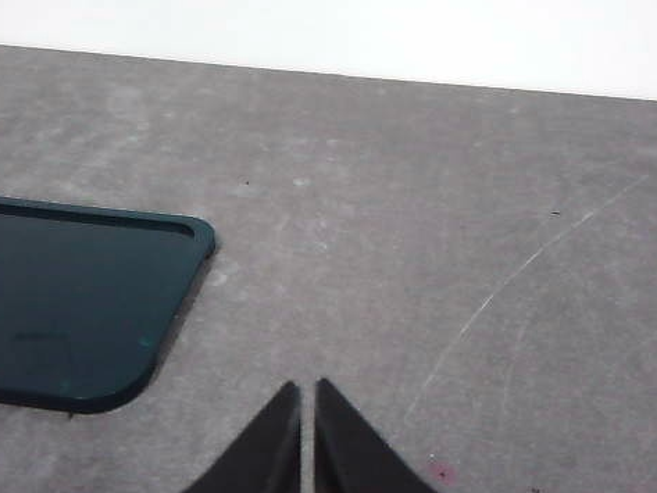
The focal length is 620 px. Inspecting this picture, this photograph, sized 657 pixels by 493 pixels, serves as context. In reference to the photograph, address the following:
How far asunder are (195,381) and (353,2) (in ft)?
1.609

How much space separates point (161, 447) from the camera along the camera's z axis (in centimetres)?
25.4

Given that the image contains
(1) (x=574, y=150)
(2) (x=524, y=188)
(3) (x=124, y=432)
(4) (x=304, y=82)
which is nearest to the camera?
(3) (x=124, y=432)

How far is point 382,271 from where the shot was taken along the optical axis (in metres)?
0.376

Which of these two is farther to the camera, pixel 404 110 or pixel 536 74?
pixel 536 74

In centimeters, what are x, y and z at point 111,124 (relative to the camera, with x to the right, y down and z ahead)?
(-18.8, -10.6, 54.0)

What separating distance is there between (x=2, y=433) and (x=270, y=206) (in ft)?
0.753

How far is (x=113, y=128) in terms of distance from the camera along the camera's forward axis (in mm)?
531

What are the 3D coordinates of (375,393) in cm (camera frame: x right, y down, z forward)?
(2.2, 6.8, 28.9)

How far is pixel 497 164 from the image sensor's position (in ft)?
1.711

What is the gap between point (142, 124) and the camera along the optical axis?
1.786 feet

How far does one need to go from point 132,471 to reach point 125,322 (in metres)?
0.090

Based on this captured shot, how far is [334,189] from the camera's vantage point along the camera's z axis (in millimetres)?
464

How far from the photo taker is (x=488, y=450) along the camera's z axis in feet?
0.875

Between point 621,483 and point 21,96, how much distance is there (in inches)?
22.34

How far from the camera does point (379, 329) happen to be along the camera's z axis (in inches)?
12.97

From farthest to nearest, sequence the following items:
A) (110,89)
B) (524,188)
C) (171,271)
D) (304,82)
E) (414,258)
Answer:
(304,82) > (110,89) > (524,188) > (414,258) > (171,271)

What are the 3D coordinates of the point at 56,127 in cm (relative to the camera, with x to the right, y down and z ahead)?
(-23.1, -10.2, 52.6)

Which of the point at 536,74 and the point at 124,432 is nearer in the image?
the point at 124,432

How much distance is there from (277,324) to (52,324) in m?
0.113

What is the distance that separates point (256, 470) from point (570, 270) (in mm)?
345

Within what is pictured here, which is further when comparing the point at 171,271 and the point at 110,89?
the point at 110,89

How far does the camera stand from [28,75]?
629mm
